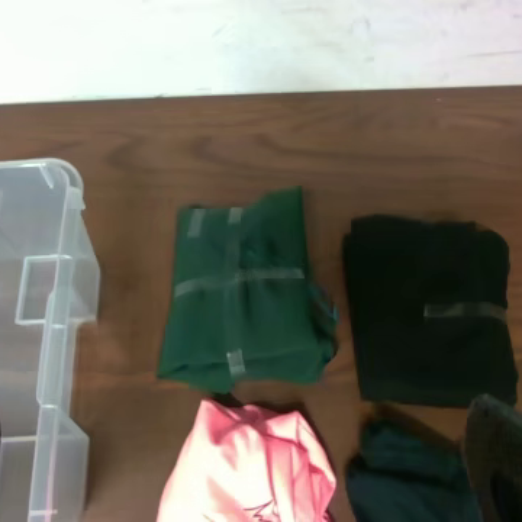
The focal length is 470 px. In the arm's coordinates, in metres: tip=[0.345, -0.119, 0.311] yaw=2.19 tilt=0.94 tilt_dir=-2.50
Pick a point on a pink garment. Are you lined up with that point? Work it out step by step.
Pink garment: at (253, 476)
Going straight down, the gripper lands at: (242, 495)
Error right in the picture ≈ 0.007 m
Error up in the picture ≈ 0.012 m
Picture right, in the arm's axes = (cos(yaw), sin(yaw)) = (cos(2.19), sin(2.19)) = (-0.580, 0.814)
Picture up, in the arm's axes = (-sin(yaw), cos(yaw)) = (-0.814, -0.580)
Move = error right × picture right + error up × picture up = 0.007 × (-0.580, 0.814) + 0.012 × (-0.814, -0.580) = (-0.014, -0.001) m
Goal = tip + move = (0.345, -0.119) + (-0.014, -0.001) = (0.331, -0.120) m
Distance to move = √((-0.014)² + (-0.001)²) = 0.014 m
Lined up (within 0.02 m)? 0.014 < 0.02, so yes
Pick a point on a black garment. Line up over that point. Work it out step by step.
Black garment: at (427, 268)
Going straight down, the gripper lands at: (242, 495)
Error right in the picture ≈ 0.167 m
Error up in the picture ≈ 0.183 m
Picture right, in the arm's axes = (cos(yaw), sin(yaw)) = (cos(2.19), sin(2.19)) = (-0.580, 0.814)
Picture up, in the arm's axes = (-sin(yaw), cos(yaw)) = (-0.814, -0.580)
Move = error right × picture right + error up × picture up = 0.167 × (-0.580, 0.814) + 0.183 × (-0.814, -0.580) = (-0.246, 0.030) m
Goal = tip + move = (0.345, -0.119) + (-0.246, 0.030) = (0.099, -0.089) m
Distance to move = √((-0.246)² + 0.030²) = 0.248 m
Already lined up (within 0.02 m)? 0.248 ≥ 0.02, so no
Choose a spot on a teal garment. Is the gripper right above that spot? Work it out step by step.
Teal garment: at (250, 332)
Going straight down, the gripper lands at: (242, 495)
Error right in the picture ≈ 0.007 m
Error up in the picture ≈ 0.123 m
Picture right, in the arm's axes = (cos(yaw), sin(yaw)) = (cos(2.19), sin(2.19)) = (-0.580, 0.814)
Picture up, in the arm's axes = (-sin(yaw), cos(yaw)) = (-0.814, -0.580)
Move = error right × picture right + error up × picture up = 0.007 × (-0.580, 0.814) + 0.123 × (-0.814, -0.580) = (-0.104, -0.066) m
Goal = tip + move = (0.345, -0.119) + (-0.104, -0.066) = (0.241, -0.185) m
Distance to move = √((-0.104)² + (-0.066)²) = 0.123 m
Lined up (within 0.02 m)? 0.123 ≥ 0.02, so no
